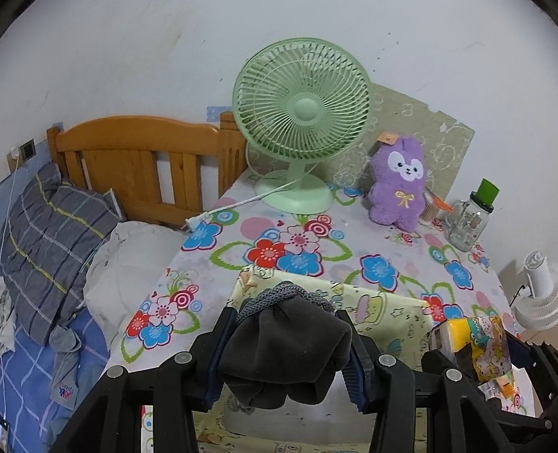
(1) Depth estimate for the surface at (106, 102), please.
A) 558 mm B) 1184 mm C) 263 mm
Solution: A)
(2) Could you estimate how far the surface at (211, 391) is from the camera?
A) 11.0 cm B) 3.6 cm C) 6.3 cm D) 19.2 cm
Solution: C)
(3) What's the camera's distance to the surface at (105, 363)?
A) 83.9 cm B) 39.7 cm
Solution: B)
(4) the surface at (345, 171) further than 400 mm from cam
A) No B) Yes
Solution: B)
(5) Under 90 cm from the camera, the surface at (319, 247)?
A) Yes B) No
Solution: A)
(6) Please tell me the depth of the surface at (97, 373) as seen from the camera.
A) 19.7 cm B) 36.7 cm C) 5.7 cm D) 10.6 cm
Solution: B)
